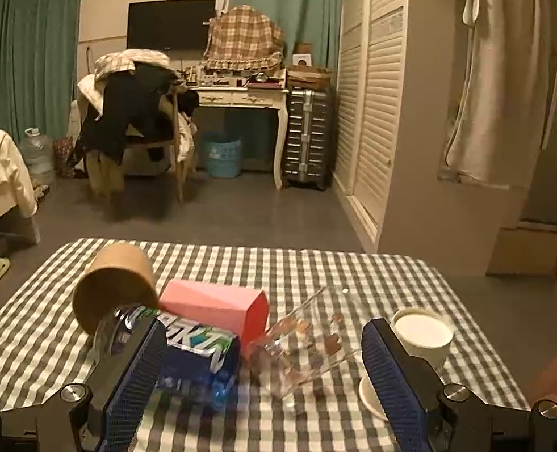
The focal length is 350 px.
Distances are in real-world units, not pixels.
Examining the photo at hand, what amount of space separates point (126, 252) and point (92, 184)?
190.7 centimetres

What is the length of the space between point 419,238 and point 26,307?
1.404m

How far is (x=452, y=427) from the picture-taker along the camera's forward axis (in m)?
0.065

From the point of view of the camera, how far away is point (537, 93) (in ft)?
3.615

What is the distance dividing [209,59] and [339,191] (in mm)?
1347

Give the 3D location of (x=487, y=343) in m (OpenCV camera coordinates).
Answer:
(0.249, 0.137, 0.343)

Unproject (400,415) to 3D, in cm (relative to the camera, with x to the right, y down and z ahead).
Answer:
(3.3, 5.0, 8.0)

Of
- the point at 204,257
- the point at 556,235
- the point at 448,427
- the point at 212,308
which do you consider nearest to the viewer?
the point at 448,427

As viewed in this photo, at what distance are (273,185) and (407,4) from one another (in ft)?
5.521

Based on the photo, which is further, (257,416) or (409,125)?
(409,125)

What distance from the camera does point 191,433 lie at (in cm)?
22.6

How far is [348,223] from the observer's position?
1984 mm

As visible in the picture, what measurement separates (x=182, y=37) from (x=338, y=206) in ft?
5.810

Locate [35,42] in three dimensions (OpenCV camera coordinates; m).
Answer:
(-2.289, -1.785, 2.395)

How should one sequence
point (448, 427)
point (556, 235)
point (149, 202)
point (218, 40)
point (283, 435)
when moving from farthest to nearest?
1. point (218, 40)
2. point (149, 202)
3. point (556, 235)
4. point (283, 435)
5. point (448, 427)

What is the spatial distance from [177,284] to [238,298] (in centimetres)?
6.8

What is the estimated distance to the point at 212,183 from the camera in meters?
2.483

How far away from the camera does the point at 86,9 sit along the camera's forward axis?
2.301m

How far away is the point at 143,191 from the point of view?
2.227 meters

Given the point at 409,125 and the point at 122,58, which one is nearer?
the point at 409,125

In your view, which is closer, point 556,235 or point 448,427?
point 448,427

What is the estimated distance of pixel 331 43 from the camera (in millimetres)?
2439

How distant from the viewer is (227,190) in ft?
7.845
